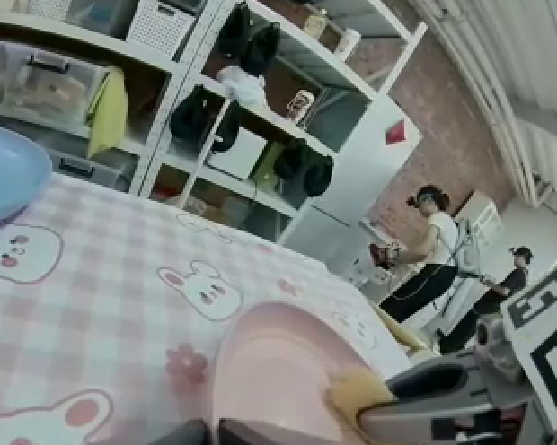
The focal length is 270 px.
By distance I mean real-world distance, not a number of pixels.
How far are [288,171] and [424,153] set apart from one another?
76.46 inches

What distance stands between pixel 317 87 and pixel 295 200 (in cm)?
90.4

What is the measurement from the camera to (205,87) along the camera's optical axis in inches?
48.77

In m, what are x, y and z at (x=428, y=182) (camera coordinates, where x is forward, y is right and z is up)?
(3.022, 1.656, 0.482)

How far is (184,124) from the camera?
4.116 feet

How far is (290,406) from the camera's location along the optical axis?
6.41 inches

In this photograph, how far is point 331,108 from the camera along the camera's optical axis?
1.930m

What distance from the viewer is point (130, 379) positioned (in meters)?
0.132

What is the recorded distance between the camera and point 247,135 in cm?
147.2

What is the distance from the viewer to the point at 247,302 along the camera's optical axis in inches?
11.24

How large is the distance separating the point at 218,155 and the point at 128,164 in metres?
0.481

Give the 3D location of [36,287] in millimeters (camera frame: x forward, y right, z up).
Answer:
(140, -172, -40)

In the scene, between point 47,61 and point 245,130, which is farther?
point 245,130

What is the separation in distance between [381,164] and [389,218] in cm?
133.2

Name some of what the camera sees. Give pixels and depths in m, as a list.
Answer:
- sponge (360, 402): 0.196 m

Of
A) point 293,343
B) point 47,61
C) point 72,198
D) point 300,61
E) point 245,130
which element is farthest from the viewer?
point 300,61

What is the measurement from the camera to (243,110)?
136.6 centimetres

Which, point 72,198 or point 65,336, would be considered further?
point 72,198
